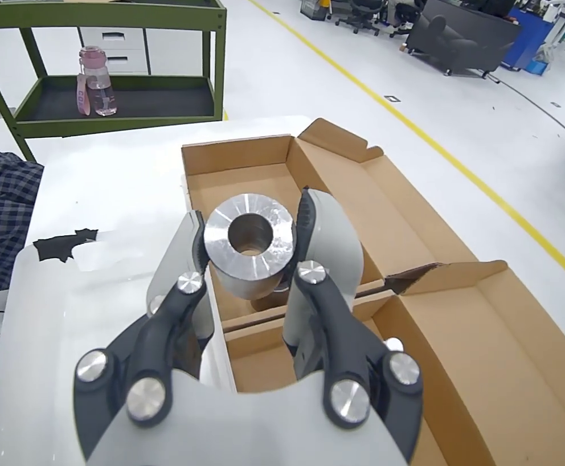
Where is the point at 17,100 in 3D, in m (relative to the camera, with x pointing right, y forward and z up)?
(-1.754, 1.523, 0.872)

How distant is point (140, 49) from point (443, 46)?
3128 millimetres

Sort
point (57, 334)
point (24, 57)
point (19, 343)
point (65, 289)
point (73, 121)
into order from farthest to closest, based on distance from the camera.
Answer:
point (24, 57)
point (73, 121)
point (65, 289)
point (57, 334)
point (19, 343)

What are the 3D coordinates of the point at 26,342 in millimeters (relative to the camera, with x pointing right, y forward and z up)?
(-258, 250, -112)

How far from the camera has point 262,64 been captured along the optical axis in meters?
2.369

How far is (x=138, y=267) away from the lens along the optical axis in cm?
35.6

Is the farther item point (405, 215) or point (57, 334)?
point (405, 215)

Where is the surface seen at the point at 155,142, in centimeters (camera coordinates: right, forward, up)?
(-27.5, 54.6, 19.3)

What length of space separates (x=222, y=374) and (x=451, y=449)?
0.261m

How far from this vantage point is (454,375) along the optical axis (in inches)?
11.77

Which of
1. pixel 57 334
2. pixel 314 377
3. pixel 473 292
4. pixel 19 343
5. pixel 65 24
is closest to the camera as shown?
pixel 314 377

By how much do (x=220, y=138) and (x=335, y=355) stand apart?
1.918ft

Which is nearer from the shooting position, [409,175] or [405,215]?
[405,215]

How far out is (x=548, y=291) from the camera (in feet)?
4.262

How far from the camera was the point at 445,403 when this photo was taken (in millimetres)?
299

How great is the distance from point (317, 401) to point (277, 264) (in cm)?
5.7

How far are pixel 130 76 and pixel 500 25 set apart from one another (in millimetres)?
3764

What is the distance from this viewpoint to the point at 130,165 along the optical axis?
1.631 feet

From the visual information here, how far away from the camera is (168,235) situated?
1.076 feet

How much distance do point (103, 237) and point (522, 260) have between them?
5.836 ft

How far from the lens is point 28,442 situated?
0.236m

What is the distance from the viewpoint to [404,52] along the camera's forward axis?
3.346 meters

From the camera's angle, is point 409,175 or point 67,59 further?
point 67,59
